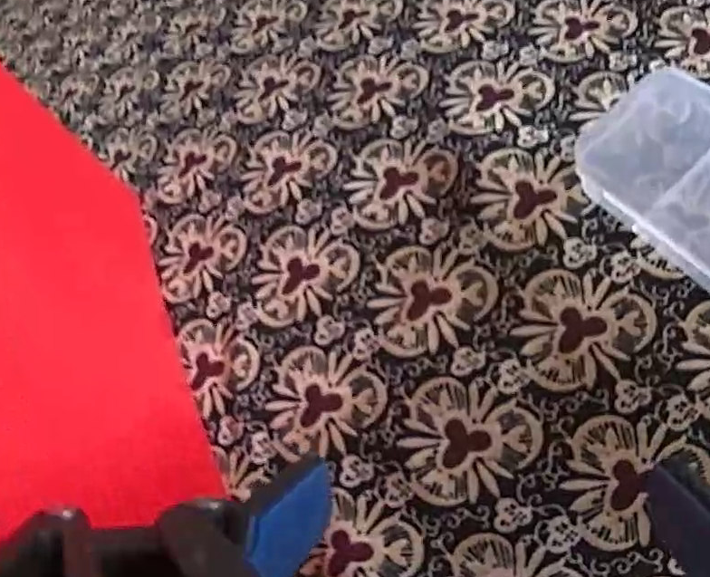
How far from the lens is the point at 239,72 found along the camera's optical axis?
31.0 centimetres

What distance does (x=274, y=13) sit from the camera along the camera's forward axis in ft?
1.059

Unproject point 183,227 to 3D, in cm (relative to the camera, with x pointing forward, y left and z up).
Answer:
(28.1, 7.4, 2.6)

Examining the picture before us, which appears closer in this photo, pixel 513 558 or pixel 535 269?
pixel 513 558

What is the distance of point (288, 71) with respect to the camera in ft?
0.976

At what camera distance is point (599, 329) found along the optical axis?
19.4cm

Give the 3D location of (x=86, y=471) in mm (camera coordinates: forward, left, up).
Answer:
(158, 70, -45)

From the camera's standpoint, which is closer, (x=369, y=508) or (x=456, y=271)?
(x=369, y=508)

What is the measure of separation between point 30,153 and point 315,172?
0.367 ft

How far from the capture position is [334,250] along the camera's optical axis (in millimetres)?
245

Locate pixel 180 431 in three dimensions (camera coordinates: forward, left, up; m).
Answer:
(0.220, 0.060, -0.047)

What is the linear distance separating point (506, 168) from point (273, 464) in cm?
12.9

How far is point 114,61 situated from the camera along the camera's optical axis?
14.34 inches

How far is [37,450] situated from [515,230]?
160mm

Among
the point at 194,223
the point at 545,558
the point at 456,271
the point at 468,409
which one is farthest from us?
the point at 194,223

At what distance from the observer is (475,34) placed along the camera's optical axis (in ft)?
0.865

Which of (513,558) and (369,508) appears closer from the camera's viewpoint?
(513,558)

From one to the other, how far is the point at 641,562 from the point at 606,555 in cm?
1.0

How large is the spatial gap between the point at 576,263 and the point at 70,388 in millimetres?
157

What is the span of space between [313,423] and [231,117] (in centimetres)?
15.0

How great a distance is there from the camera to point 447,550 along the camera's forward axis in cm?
18.6

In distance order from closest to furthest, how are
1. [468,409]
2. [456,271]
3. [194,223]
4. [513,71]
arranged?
[468,409]
[456,271]
[513,71]
[194,223]

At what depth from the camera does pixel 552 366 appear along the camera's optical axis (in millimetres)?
196
